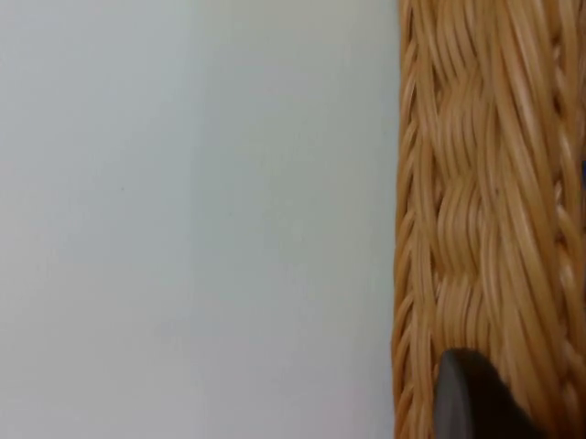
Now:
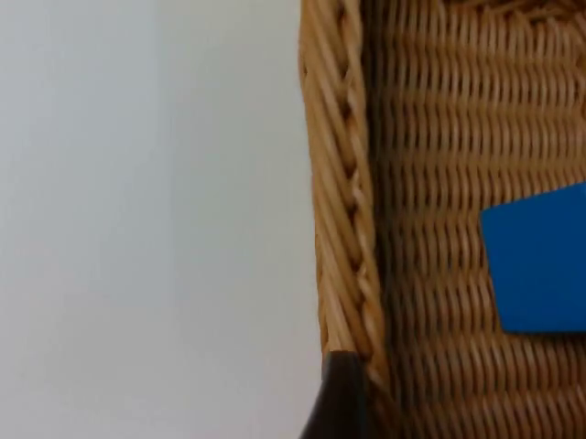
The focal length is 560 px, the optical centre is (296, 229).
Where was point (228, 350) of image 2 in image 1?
[261, 286]
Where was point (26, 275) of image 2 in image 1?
[26, 165]
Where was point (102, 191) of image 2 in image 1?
[127, 74]
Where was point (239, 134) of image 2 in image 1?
[296, 29]
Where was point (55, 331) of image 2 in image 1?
[58, 239]
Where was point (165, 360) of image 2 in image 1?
[187, 289]
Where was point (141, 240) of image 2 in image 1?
[170, 141]
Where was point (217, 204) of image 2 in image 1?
[263, 110]
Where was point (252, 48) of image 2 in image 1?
out of view
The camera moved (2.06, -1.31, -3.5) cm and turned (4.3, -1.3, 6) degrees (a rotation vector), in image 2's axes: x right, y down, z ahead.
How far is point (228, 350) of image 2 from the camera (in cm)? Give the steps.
In image 1: (261, 286)
Lens distortion: small
Corrected for the turn = (261, 286) rotated by (-4.3, 1.3, -6) degrees = (282, 331)
Shift in x = 282 - 228 = 54 px
Pixels from centre = 282 - 296 = -14 px
Depth = (focal length * move right - pixels from centre * move ahead) / shift = (560 * 2.06 - (-14) * (-3.5)) / 54 = (1153.6 - 49) / 54 = 1104.6 / 54 = 20.5 cm
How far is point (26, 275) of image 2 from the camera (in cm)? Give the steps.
In image 1: (26, 165)
Lens distortion: small
Corrected for the turn = (26, 165) rotated by (-4.3, 1.3, -6) degrees = (40, 235)
Shift in y = 235 - 275 = -40 px
Pixels from centre = 235 - 229 = 6 px
Depth = (focal length * move down - pixels from centre * move ahead) / shift = (560 * (-1.31) - 6 * (-3.5)) / (-40) = (-733.6 - (-21)) / (-40) = -712.6 / (-40) = 17.8 cm
